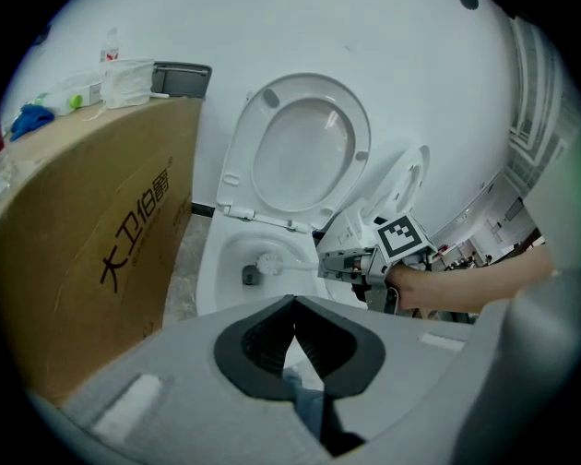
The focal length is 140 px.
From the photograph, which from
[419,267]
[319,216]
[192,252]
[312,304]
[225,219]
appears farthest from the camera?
[192,252]

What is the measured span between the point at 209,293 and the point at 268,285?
28.3cm

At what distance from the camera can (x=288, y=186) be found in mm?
367

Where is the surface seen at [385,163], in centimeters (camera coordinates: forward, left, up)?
(66.7, -55.0, 39.9)

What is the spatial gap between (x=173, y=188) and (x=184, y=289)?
427 mm

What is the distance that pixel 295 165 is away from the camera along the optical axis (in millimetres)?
329

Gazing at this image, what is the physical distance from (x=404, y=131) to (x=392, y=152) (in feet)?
0.45

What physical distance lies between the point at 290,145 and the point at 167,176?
14.80 inches

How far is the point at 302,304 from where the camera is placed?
0.298 ft

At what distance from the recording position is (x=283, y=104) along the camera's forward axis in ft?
0.71

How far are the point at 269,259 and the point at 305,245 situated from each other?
146 mm

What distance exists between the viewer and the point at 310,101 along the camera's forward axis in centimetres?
22.0

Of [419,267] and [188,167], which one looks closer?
[419,267]

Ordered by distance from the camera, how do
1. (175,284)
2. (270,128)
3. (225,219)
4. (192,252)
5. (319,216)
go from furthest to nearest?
(192,252) > (175,284) > (319,216) > (225,219) > (270,128)

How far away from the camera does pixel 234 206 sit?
36.9 centimetres

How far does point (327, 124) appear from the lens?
0.27m

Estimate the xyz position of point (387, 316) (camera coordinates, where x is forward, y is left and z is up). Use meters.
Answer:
(0.065, -0.057, -0.050)

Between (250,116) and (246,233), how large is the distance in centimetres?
31.1

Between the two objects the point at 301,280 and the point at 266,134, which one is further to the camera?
the point at 301,280

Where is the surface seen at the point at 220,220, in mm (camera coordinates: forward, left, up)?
(377, 201, 33)

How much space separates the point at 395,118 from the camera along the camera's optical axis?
464mm

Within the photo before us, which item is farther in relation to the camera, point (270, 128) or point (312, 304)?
point (270, 128)

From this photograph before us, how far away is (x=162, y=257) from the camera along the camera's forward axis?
15.94 inches
